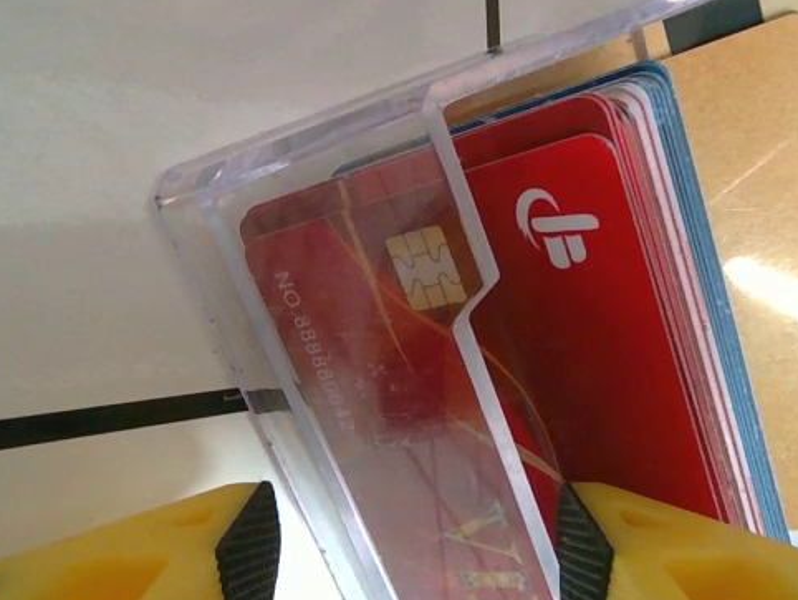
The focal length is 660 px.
- Sweeping your eyes right to left across the picture, which one do you see second, the matte gold card seen at (788, 239) or the credit cards seen at (606, 322)?
A) the credit cards B) the matte gold card
- A) the credit cards
- When passing the matte gold card seen at (788, 239) over to the credit cards seen at (606, 322), does the object travel leftward in the photo?
A) yes B) no
- A) yes
